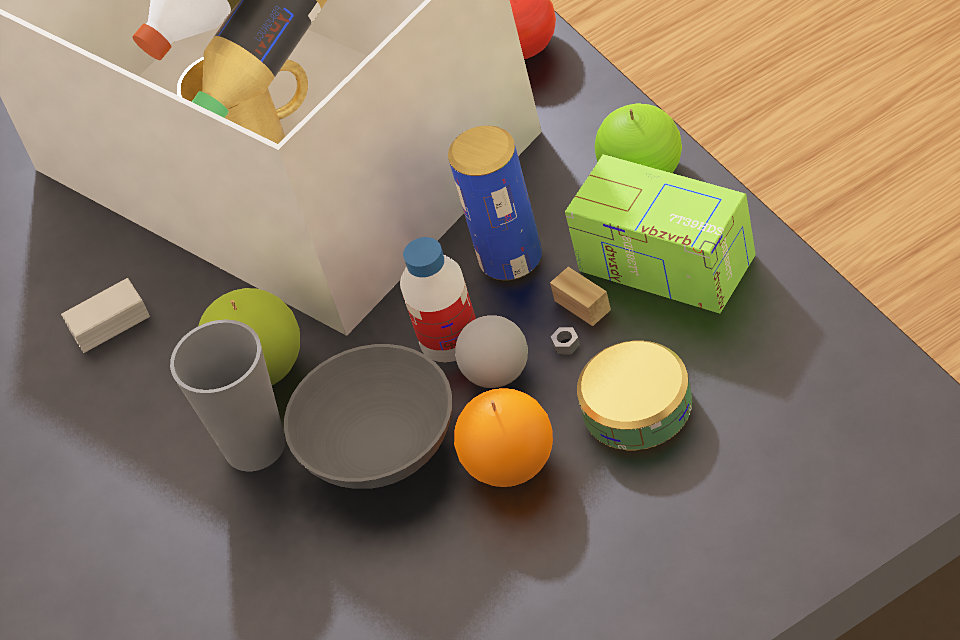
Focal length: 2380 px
Checking: how far is the bottle at (252, 50) from my camera right now? Reply in plain English. Answer: The z-distance from the camera to the bottle at (252, 50) is 1.96 meters.
Need to know if point (883, 204) is further from the camera than the can at (495, 202). Answer: Yep.
Check whether the distance from the camera to the nut at (563, 335) exceeds 3 meters. Answer: Nope.
What's the as-the-crow-flies distance from the bottle at (252, 50) to the nut at (563, 335)? Reply in plain English. Answer: Measured point to point, the bottle at (252, 50) and the nut at (563, 335) are 0.35 meters apart.
how far is the can at (495, 202) from the block at (580, 296) in real life
Reply in plain English. Answer: The estimated distance from the can at (495, 202) to the block at (580, 296) is 0.10 meters.
How far is point (429, 494) from where the picture was taken? Reply in plain English. Answer: Point (429, 494) appears at a camera distance of 1.81 meters.
For this image, determine the depth of point (614, 432). Reply in plain English. Answer: Measured from the camera, point (614, 432) is 1.78 meters away.
